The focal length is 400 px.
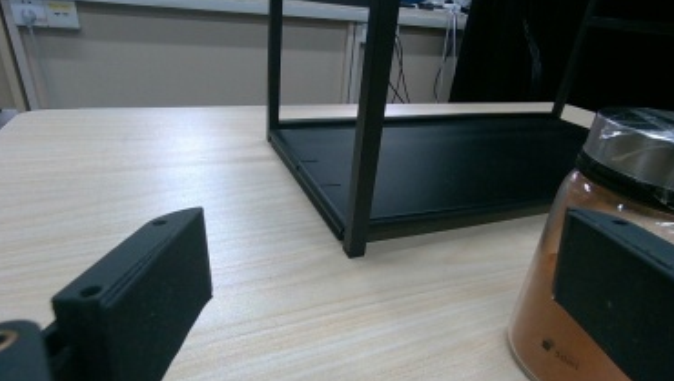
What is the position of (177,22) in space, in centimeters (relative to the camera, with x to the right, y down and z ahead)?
(-60.4, -63.7, 152.1)

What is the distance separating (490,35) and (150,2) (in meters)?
1.311

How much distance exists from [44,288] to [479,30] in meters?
1.769

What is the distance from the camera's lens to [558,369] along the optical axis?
0.189 meters

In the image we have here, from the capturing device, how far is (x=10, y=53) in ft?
4.602

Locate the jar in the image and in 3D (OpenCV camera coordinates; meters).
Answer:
(545, 327), at (0.104, 0.068, 0.191)

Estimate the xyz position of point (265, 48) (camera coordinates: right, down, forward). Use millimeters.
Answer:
(-300, -595, 1671)

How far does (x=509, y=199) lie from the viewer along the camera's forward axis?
369mm

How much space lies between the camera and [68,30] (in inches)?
56.45

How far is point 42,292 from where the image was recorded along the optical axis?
24.4 cm

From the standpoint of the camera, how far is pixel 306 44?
172.5 centimetres

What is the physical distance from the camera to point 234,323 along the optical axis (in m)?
0.232

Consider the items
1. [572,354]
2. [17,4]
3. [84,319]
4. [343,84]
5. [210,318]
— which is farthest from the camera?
[343,84]

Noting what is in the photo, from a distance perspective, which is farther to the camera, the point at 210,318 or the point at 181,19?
the point at 181,19

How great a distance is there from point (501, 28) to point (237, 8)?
1034 millimetres

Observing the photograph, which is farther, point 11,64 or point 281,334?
point 11,64

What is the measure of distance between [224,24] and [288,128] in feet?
4.217

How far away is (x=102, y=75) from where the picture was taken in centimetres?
151.3
